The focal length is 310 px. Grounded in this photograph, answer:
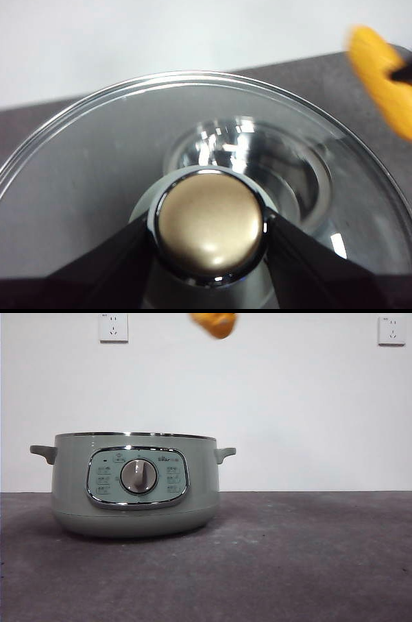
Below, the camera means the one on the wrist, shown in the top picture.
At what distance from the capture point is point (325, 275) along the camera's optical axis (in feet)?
0.258

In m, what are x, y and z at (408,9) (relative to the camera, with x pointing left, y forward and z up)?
(-0.646, 0.989, 0.463)

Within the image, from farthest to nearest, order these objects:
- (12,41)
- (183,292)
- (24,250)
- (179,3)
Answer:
1. (179,3)
2. (12,41)
3. (24,250)
4. (183,292)

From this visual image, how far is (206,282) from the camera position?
9.9 centimetres

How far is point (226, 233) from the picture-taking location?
10.4 cm

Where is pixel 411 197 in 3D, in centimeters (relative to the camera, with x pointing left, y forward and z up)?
(-39.2, 59.5, -8.3)

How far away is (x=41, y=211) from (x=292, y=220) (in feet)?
1.252

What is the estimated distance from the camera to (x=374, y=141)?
701mm

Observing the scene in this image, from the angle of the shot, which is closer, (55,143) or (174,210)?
(174,210)

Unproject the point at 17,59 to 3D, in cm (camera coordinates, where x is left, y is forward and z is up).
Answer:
(39.1, 65.3, 19.7)

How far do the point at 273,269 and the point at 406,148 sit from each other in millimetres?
716

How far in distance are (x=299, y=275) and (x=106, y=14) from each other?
2.297 ft

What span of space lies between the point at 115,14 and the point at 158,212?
66.5 cm

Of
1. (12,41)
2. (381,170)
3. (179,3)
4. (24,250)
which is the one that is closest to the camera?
(381,170)

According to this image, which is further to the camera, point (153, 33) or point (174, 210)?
point (153, 33)

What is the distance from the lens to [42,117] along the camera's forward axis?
0.716 meters

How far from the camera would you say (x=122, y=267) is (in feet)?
0.296

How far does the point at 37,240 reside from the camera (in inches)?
19.42

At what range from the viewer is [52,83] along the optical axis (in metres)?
0.719

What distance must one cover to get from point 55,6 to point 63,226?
42.4 cm

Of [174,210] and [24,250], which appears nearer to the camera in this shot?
[174,210]

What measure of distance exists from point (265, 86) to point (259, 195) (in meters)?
0.129

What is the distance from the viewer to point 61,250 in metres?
0.501
